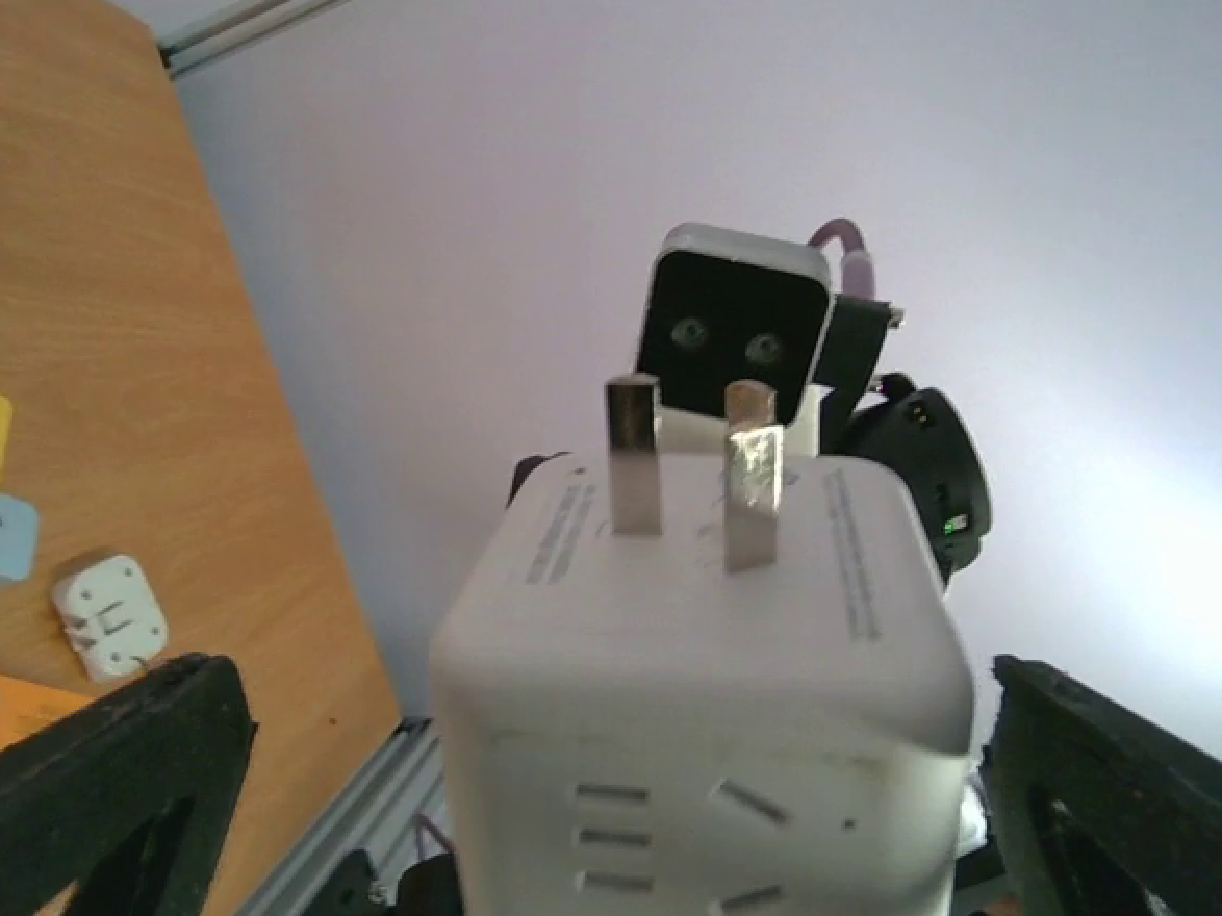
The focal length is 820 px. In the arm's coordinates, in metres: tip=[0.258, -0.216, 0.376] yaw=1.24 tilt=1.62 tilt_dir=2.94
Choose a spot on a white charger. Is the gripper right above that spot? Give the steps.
White charger: at (702, 683)
Spot straight below the gripper: (610, 701)
Offset right in the picture ~ -0.007 m, after correcting for the viewing angle (in raw pixels, the point is right of the landing spot)
Offset up in the picture ~ -0.012 m, after correcting for the viewing angle (in raw pixels, the point is above the landing spot)
Picture right, in the arm's axes = (cos(yaw), sin(yaw)) = (cos(1.24), sin(1.24)) = (0.325, 0.946)
Picture up, in the arm's axes = (-sin(yaw), cos(yaw)) = (-0.946, 0.325)
Move = offset right * picture right + offset up * picture up = -0.007 * (0.325, 0.946) + (-0.012) * (-0.946, 0.325) = (0.009, -0.011) m
Goal = tip + move = (0.258, -0.216) + (0.009, -0.011) = (0.267, -0.227) m
Distance to move = sqrt(0.009**2 + (-0.011)**2) = 0.014 m
Lined up (within 0.02 m)? 0.014 < 0.02, so yes
